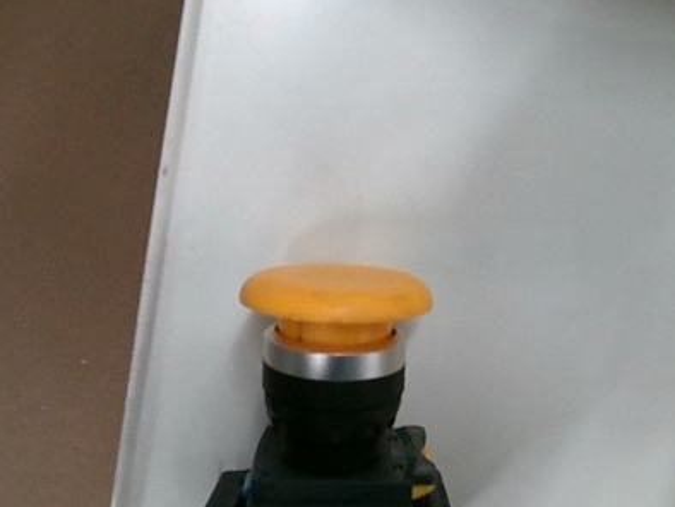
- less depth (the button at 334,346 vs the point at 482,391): the button at 334,346
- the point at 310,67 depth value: 0.146 m
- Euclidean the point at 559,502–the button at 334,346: 0.077 m
